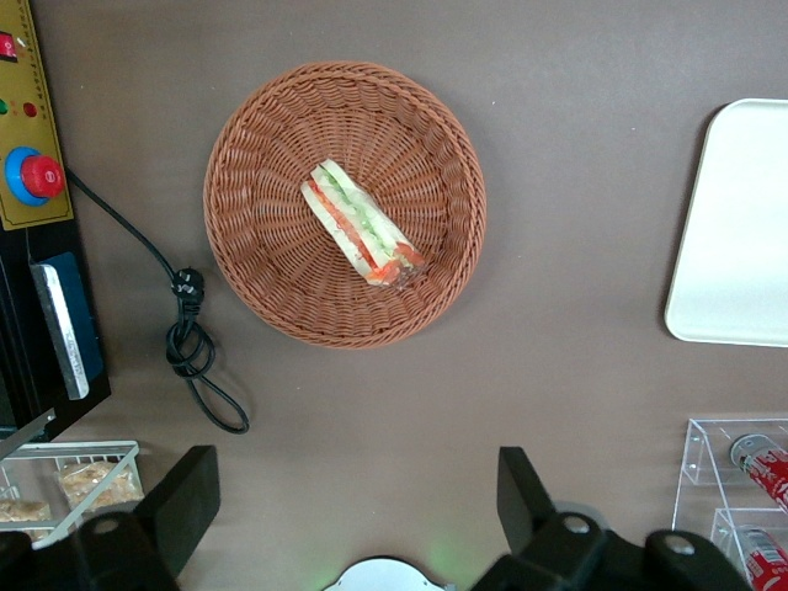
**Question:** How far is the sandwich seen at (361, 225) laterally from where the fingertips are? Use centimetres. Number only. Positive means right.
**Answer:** -2.0

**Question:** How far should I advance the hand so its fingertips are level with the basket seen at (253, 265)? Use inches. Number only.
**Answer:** 15.2

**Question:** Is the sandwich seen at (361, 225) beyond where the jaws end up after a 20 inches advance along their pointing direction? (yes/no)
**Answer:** No

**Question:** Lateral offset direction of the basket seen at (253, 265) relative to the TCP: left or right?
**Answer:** left

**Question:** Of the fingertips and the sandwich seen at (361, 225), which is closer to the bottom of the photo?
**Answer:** The fingertips

